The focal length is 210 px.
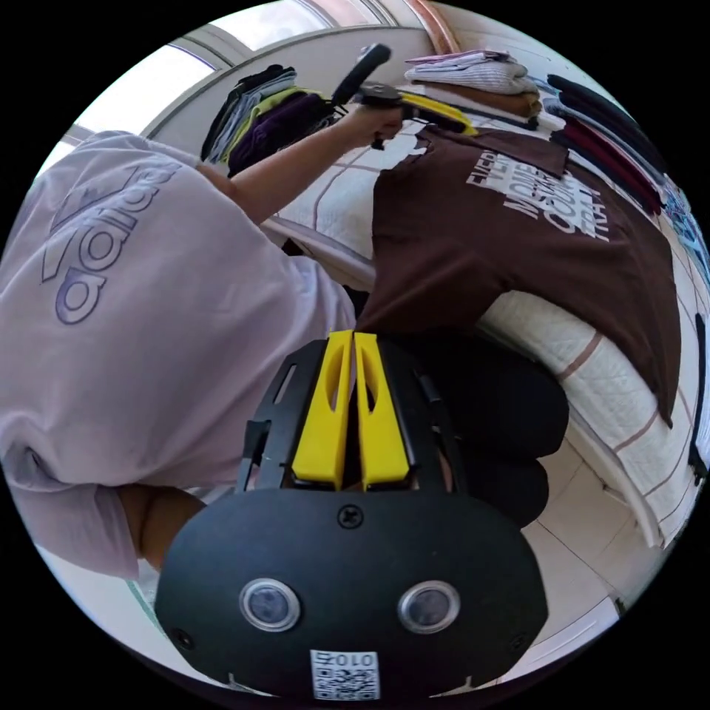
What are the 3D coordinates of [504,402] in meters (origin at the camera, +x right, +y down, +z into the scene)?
(0.214, 0.057, 0.243)

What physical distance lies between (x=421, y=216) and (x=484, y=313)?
18.3 centimetres

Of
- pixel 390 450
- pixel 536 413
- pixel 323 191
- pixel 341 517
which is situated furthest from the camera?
pixel 323 191

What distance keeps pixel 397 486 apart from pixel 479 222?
33.9cm

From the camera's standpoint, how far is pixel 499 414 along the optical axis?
244 mm

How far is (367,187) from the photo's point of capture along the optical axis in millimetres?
335

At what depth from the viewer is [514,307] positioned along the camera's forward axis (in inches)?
9.19

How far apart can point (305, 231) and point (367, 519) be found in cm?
60.8

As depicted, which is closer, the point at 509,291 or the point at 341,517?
the point at 341,517

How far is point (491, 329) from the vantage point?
0.280 m

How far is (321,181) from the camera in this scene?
1.317 ft

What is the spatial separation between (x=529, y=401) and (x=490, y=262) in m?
0.196

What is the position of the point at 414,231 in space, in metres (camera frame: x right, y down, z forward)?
(0.097, -0.204, 0.279)

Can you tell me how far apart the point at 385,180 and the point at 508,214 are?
22.7 cm

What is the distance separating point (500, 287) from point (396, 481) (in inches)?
11.39

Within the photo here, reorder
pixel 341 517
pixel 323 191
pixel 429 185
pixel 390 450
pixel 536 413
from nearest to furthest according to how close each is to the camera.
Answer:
pixel 341 517
pixel 390 450
pixel 536 413
pixel 429 185
pixel 323 191

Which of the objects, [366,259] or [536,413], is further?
[366,259]

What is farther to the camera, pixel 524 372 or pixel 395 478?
pixel 524 372

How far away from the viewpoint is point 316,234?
46.3 centimetres

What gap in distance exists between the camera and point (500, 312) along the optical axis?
0.833ft

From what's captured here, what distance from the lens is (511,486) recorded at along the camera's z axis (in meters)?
0.205

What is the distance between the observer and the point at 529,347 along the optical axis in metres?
0.240

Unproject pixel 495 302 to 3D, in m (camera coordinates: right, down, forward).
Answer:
(0.208, -0.086, 0.253)
